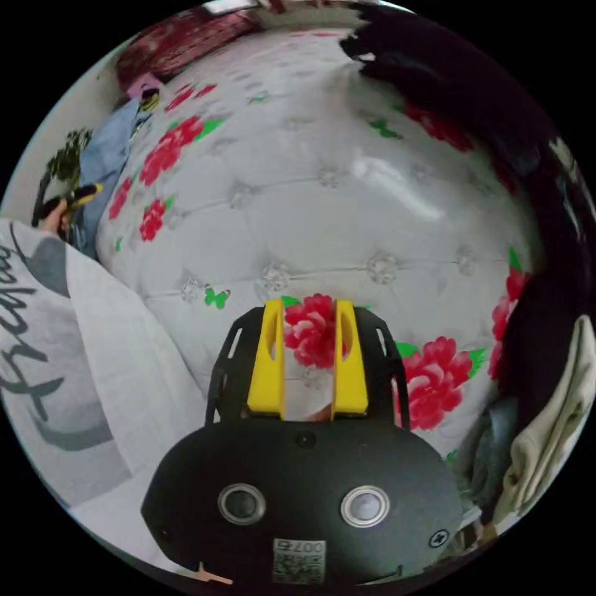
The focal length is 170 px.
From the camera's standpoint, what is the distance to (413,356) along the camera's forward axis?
179 millimetres

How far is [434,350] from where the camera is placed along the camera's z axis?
174mm

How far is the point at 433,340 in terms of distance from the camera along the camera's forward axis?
0.174 metres

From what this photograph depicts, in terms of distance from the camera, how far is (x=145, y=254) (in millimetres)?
252

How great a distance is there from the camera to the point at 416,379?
0.177 metres
